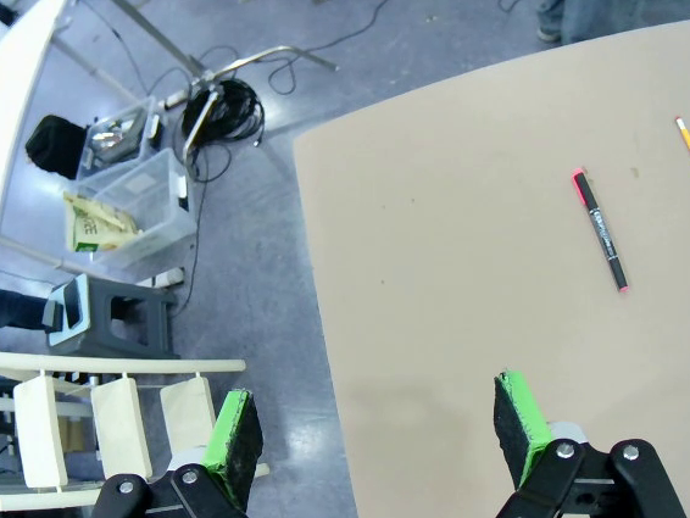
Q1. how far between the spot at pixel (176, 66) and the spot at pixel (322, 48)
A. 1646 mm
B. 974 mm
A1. B. 974 mm

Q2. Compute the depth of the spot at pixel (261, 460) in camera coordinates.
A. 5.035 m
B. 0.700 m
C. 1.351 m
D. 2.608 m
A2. C. 1.351 m

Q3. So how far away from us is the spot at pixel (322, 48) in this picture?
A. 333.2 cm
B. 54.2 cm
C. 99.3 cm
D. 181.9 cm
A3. D. 181.9 cm

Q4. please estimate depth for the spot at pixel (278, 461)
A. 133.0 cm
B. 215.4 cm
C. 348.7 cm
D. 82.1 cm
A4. A. 133.0 cm

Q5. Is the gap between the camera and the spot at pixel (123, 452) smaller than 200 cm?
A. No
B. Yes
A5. B. Yes

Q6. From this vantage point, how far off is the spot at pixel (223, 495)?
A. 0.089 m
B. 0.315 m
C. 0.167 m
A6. A. 0.089 m

